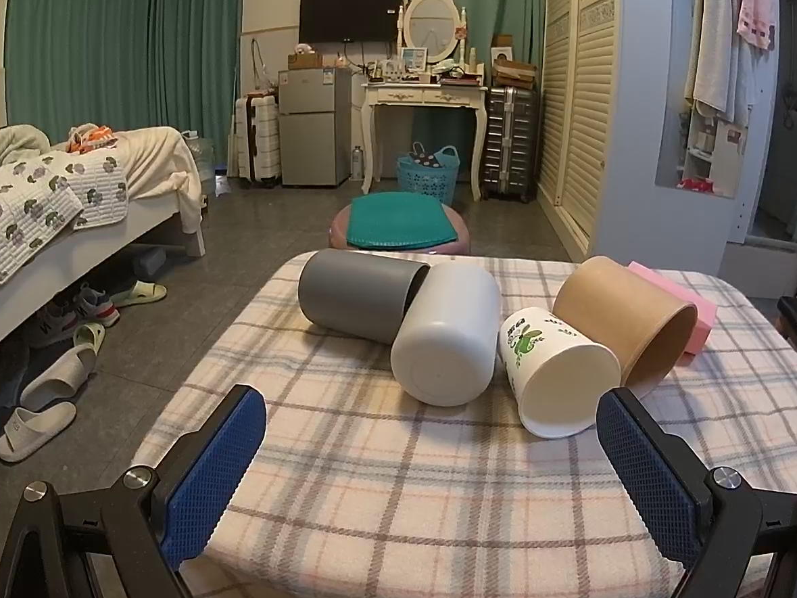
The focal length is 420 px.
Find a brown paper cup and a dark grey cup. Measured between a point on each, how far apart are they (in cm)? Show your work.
Brown paper cup: pixel (627, 325), depth: about 25.5 cm
Dark grey cup: pixel (357, 294), depth: about 32.2 cm
Offset across the image: about 18.9 cm
Depth offset = 32.2 - 25.5 = 6.7 cm
Total distance = sqrt(offset across the image^2 + depth offset^2) = sqrt(18.9^2 + 6.7^2) = 20.1 cm
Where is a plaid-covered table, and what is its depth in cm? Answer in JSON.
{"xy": [377, 487], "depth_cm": 21.8}
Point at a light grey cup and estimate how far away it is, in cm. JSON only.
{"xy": [445, 345], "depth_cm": 25.7}
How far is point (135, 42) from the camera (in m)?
2.401
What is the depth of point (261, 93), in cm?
244.5
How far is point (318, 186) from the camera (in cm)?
271.0
